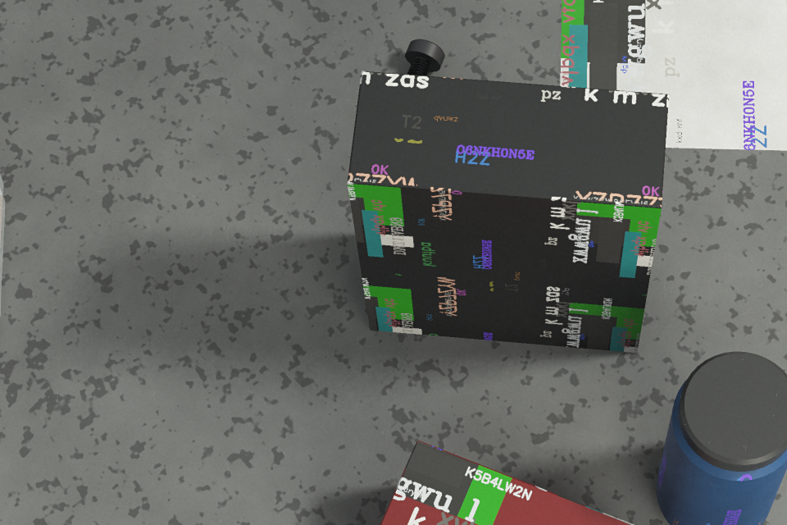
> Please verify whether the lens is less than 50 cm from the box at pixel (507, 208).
Nope.
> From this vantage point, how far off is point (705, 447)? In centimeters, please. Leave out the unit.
106.1
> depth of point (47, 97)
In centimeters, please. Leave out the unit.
131.9
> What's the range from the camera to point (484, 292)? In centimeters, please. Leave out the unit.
117.7
